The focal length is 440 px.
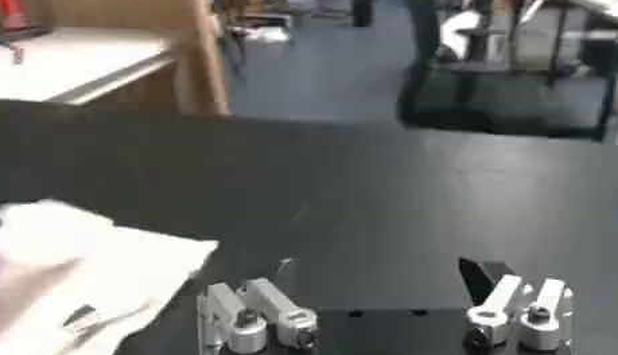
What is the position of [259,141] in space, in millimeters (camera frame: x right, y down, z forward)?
(-66, -49, 608)

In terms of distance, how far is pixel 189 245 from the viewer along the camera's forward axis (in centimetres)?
41.7

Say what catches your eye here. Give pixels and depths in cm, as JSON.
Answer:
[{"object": "T-shirt", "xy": [72, 265], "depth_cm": 39.5}]

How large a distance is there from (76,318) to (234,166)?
0.25 meters

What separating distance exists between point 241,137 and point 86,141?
212 millimetres

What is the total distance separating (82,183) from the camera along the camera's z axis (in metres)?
0.54

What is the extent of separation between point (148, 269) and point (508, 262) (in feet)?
1.00

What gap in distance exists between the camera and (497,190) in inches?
18.11

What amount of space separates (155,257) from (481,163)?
1.220 feet

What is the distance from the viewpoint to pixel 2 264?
1.312 feet

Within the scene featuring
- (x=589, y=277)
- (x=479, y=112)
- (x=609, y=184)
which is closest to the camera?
(x=589, y=277)

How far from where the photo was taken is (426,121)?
164.9cm

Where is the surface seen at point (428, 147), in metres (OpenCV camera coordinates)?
(0.157, -0.040, 0.562)

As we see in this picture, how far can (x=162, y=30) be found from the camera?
1438 millimetres

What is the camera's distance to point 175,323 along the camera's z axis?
33.4cm

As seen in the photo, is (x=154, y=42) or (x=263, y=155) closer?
(x=263, y=155)

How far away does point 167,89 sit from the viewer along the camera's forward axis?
1.38 meters

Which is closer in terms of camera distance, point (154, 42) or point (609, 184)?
point (609, 184)
